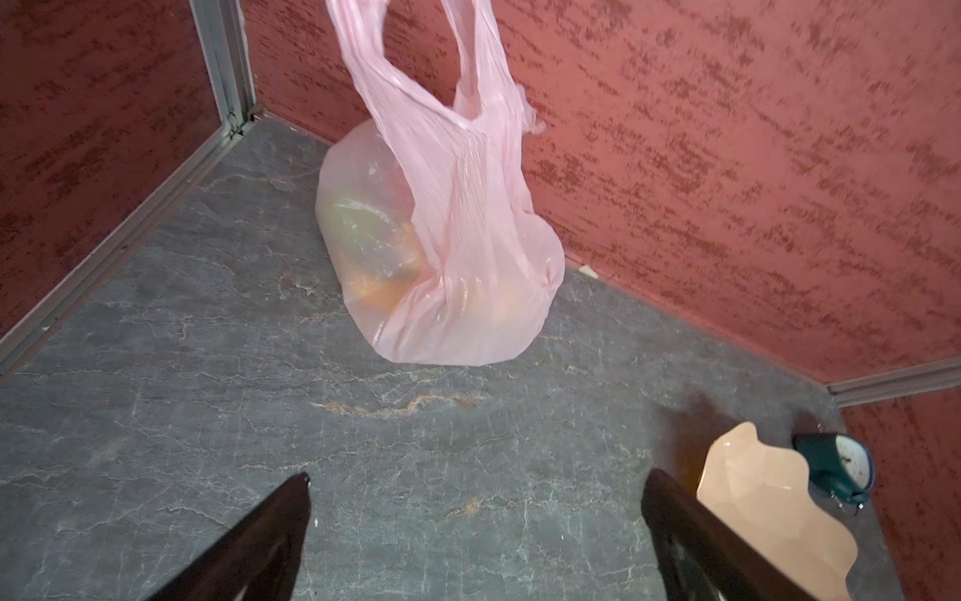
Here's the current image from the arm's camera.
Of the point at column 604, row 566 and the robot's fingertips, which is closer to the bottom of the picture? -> The point at column 604, row 566
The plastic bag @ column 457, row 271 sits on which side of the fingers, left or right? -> Left
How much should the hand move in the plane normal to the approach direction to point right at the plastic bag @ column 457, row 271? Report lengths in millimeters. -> Left: 13 mm and down: 22 mm
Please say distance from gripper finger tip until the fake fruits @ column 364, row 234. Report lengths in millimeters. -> Around 297 mm
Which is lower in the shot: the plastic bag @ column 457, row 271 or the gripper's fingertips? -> The gripper's fingertips
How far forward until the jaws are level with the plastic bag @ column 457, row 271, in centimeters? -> Around 20.7 cm
